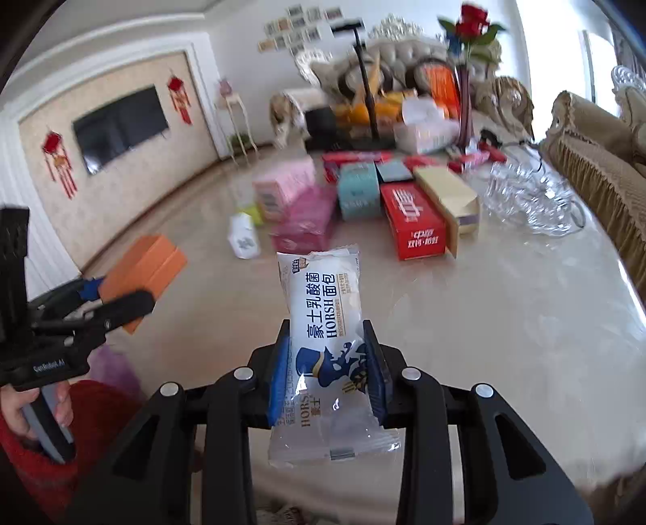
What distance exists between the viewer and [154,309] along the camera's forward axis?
24.6 centimetres

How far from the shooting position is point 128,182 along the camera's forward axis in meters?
2.07

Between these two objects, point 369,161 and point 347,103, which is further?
point 347,103

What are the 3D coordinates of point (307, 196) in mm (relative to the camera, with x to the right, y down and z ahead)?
(-26, -89, 317)

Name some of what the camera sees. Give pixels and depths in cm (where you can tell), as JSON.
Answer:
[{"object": "white bread wrapper", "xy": [323, 291], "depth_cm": 11.7}, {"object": "glass bowl", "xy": [529, 194]}]

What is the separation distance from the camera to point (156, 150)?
90.31 inches

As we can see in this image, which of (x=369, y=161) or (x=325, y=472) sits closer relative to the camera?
(x=325, y=472)

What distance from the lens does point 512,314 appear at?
0.15 m

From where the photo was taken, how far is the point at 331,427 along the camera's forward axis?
87mm

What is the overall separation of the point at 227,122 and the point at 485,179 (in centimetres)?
368.0

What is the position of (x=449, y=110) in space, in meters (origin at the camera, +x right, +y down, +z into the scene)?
(0.348, -0.435, 0.540)

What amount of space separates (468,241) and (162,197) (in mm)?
3334

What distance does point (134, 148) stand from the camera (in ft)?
6.61

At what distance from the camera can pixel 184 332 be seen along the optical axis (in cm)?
21.0

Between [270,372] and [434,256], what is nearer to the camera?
[270,372]

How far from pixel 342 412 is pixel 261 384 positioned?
0.04m

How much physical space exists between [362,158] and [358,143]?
0.23 m

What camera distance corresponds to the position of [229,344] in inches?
7.54
